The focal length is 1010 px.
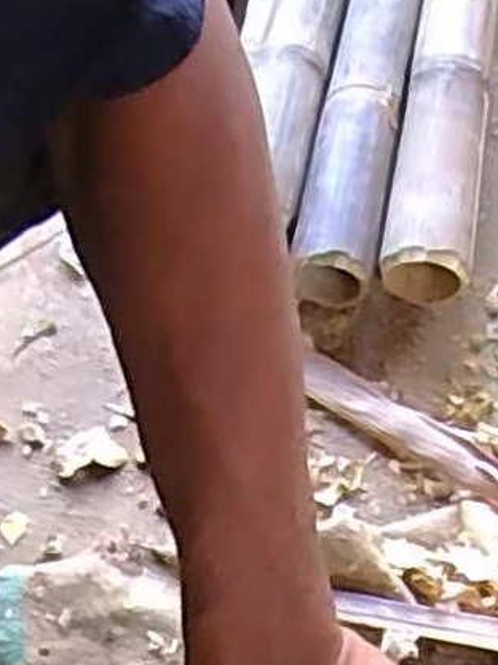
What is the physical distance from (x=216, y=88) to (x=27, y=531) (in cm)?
34.2

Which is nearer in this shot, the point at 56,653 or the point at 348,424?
the point at 56,653

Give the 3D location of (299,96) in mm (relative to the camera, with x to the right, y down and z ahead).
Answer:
(37, -168, 720)

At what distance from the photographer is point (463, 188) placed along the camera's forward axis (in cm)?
64.6

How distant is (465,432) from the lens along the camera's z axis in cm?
59.9

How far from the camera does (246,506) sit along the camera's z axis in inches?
14.23

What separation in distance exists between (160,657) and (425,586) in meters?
0.145

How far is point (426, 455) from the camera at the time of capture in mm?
587

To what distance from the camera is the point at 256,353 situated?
13.66 inches

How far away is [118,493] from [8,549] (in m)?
0.066

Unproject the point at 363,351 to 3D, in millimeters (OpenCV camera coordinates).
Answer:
(74, 12, 644)

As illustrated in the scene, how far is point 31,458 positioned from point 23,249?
6.03 inches

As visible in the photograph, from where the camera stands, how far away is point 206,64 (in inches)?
13.05

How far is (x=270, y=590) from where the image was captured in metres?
0.370

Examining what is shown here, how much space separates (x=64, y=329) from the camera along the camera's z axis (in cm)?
66.7

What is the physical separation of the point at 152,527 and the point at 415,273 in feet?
0.714

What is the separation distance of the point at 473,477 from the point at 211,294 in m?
0.289

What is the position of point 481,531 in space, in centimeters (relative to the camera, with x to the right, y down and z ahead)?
(13.0, 11.2, 55.7)

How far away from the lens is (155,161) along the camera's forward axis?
330 millimetres
